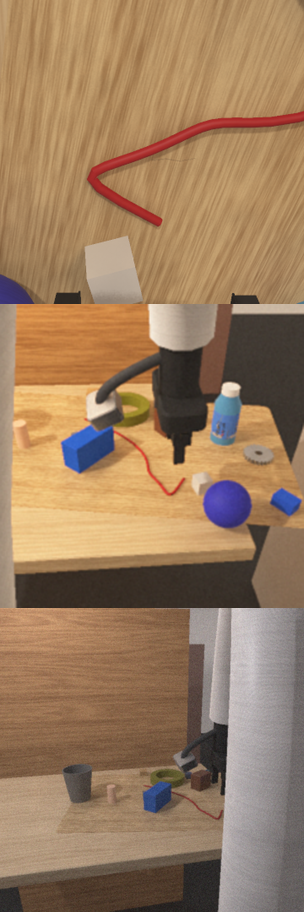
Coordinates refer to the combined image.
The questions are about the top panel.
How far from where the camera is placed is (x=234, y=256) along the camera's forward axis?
8.56 inches

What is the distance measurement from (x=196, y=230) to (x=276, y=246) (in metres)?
0.055

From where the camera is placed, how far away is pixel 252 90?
0.172 metres

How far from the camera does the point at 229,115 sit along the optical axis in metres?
0.175

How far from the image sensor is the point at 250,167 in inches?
7.54

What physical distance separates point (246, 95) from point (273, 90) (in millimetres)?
14

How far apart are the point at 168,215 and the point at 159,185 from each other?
2.0 cm

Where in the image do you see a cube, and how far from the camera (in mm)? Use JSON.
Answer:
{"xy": [112, 273], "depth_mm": 172}

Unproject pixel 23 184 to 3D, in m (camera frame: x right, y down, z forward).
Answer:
(-0.061, 0.016, 0.168)

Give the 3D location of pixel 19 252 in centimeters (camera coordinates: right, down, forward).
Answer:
(-6.9, 5.3, 18.4)

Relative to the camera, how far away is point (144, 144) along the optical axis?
0.173 m

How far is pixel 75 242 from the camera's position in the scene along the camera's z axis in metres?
0.189

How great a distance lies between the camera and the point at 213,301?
0.231 meters

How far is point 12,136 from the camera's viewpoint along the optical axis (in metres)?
0.157
